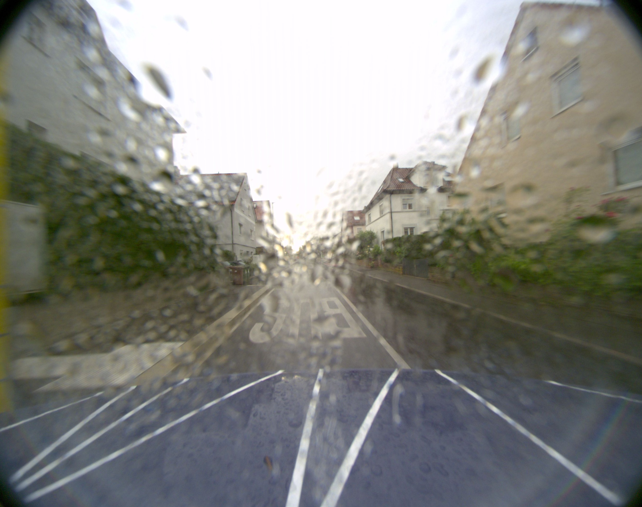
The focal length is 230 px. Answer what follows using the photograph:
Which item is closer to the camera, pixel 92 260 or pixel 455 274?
pixel 92 260

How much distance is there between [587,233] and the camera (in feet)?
16.3

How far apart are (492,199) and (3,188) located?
13.5 metres

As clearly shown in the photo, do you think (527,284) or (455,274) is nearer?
(527,284)

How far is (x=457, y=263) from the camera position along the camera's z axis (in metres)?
8.89

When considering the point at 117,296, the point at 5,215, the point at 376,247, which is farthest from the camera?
the point at 376,247

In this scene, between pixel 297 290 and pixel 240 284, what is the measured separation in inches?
151

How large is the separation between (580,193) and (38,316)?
440 inches

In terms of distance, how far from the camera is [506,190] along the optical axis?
29.2 ft

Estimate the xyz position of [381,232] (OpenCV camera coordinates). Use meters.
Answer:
(6.54, -2.58, 24.78)

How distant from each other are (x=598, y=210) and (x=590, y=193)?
766 millimetres

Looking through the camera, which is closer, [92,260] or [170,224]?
[92,260]

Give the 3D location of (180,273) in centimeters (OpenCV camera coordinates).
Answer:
(-456, 56, 725)

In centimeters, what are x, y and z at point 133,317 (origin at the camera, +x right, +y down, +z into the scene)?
(-460, 150, 548)

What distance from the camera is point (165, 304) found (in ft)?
22.1

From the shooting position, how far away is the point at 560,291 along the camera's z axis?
5183 mm

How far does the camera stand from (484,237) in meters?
7.99

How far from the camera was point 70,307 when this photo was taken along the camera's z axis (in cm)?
406

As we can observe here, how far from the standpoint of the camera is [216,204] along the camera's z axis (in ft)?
66.1

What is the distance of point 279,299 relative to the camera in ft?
28.6

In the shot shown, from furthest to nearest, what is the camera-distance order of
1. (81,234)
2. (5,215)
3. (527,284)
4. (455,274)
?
1. (455,274)
2. (527,284)
3. (81,234)
4. (5,215)

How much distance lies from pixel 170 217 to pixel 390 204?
19.4 meters

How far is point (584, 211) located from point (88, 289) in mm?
12094
